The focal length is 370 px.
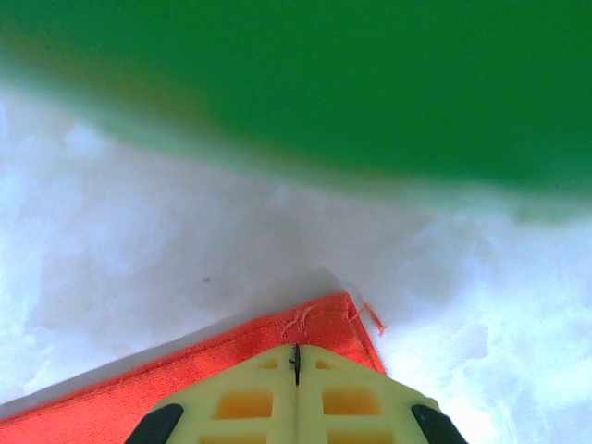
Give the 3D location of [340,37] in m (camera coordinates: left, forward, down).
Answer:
(-0.012, 0.101, -0.052)

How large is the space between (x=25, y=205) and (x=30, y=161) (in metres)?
0.013

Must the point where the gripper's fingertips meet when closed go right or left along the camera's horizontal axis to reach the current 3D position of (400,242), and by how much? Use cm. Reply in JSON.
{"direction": "right", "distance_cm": 2.9}

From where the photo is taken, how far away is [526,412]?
10.8 centimetres

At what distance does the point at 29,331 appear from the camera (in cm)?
10.3

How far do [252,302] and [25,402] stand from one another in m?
0.073

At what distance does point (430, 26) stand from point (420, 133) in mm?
30

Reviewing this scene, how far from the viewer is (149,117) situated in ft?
0.330

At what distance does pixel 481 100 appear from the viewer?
10.2 cm

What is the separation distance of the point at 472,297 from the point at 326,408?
0.058 metres

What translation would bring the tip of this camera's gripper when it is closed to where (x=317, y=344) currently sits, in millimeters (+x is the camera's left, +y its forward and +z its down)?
(-6, 11, -1)

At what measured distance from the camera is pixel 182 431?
0.184ft

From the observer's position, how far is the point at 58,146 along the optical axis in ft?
0.329

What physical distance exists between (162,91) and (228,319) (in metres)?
0.067

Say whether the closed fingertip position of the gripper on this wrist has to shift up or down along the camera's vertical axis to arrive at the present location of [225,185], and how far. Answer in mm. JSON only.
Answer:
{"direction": "up", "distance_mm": 47}

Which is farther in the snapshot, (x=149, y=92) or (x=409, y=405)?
(x=149, y=92)

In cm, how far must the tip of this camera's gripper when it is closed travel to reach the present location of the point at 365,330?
2.3

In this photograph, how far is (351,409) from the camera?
73 millimetres

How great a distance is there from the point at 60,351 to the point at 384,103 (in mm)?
117

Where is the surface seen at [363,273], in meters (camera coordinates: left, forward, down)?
(-0.019, 0.104, 0.014)

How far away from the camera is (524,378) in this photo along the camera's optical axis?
10.7cm

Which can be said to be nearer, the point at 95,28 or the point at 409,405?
the point at 409,405

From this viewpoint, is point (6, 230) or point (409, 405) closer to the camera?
point (409, 405)

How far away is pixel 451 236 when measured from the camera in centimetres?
10.4

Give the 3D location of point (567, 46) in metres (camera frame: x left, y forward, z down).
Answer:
(-0.076, 0.102, -0.051)
